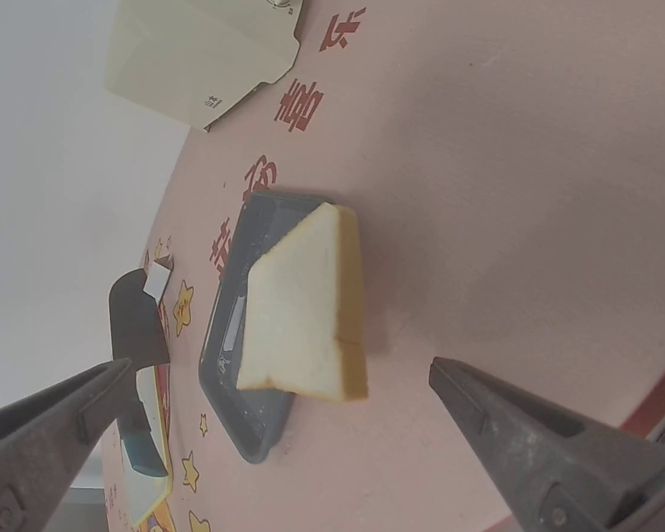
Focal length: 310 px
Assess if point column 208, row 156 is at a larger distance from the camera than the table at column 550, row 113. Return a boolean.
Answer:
True
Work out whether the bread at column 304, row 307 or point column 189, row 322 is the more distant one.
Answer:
The farther one is point column 189, row 322.
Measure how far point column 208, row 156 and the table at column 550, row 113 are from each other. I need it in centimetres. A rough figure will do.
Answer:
The distance is about 36 cm.
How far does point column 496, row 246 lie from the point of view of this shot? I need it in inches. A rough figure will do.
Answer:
Point column 496, row 246 sits about 4 in away.
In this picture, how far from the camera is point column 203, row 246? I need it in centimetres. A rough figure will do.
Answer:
31 cm, roughly.
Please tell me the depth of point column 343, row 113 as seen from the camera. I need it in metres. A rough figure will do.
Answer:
0.18 m, roughly.
